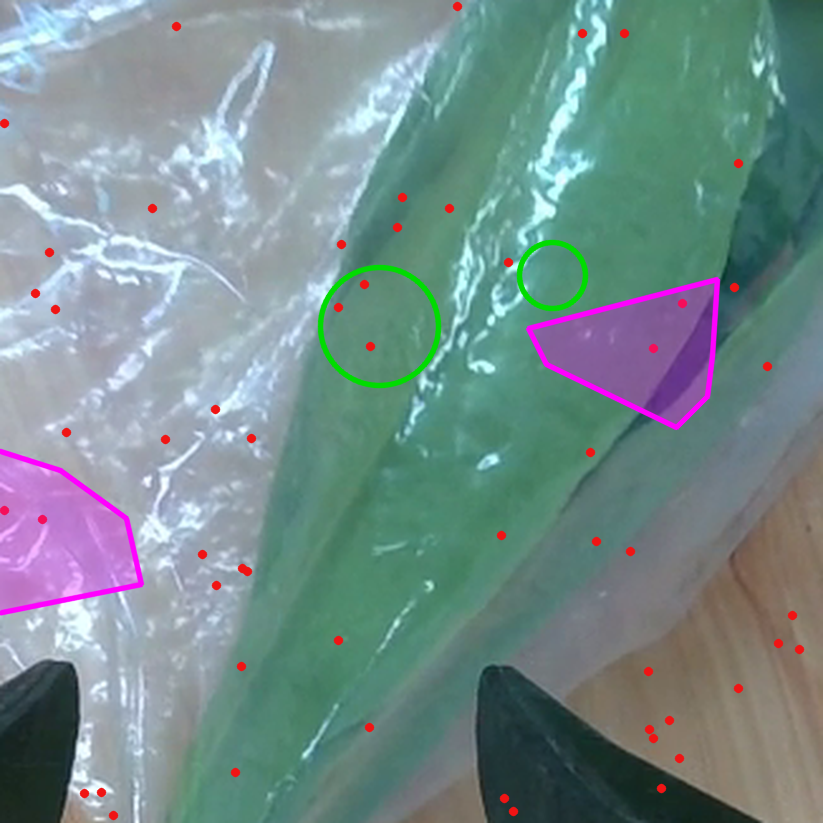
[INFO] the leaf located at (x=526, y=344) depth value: 0.156 m.
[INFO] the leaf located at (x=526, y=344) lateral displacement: Right 0.040 m.
